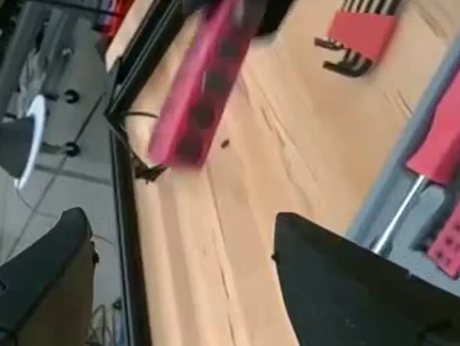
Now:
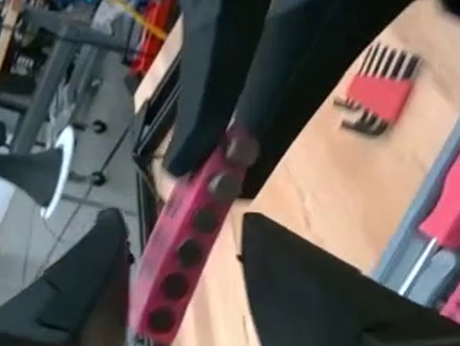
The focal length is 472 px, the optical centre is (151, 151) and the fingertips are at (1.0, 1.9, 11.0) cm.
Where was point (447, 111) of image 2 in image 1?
[435, 44]
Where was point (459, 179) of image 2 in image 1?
[449, 111]
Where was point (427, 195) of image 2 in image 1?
[415, 131]
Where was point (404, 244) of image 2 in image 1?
[390, 183]
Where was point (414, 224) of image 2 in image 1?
[401, 162]
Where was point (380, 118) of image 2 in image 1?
[363, 57]
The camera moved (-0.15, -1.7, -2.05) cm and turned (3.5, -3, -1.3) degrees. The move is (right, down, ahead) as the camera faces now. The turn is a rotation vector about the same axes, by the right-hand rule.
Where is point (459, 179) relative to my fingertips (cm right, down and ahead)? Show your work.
Same point in image 1: (449, 111)
Lens distortion: small
Without the rotation = (449, 111) rotated by (-3.5, 3, 1.3) degrees = (484, 146)
Disparity in y = 146 - 179 = -33 px
Pixels from centre = 146 - 151 = -5 px
Depth = (focal length × move down - pixels from centre × move ahead) / disparity = (472 × (-1.7) - (-5) × (-2.05)) / (-33) = (-802.4 - 10.25) / (-33) = -812.65 / (-33) = 24.6 cm
Right of the camera ≈ 16.3 cm
Down from the camera ≈ 1.5 cm
Offset = (right, down, depth) - fingertips = (16.3, 1.5, 24.6) - (1.0, 1.9, 11.0) = (15.3, -0.4, 13.6) cm
Between the fingers? no
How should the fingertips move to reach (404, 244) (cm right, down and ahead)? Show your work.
Same point in image 1: (390, 183)
Lens distortion: small
Without the rotation = (390, 183) rotated by (-3.5, 3, 1.3) degrees = (422, 219)
Disparity in y = 219 - 244 = -25 px
Pixels from centre = 219 - 151 = 68 px
Depth = (focal length × move down - pixels from centre × move ahead) / disparity = (472 × (-1.7) - 68 × (-2.05)) / (-25) = (-802.4 - (-139.4)) / (-25) = -663 / (-25) = 26.5 cm
Right of the camera = (x - centre x) × depth / focal length = (404 - 151) × 26.5 / 472 = 14.2 cm
Down from the camera = (y - centre y) × depth / focal length = (244 - 151) × 26.5 / 472 = 5.2 cm
Offset = (right, down, depth) - fingertips = (14.2, 5.2, 26.5) - (1.0, 1.9, 11.0) = (13.2, 3.3, 15.5) cm
Between the fingers? no
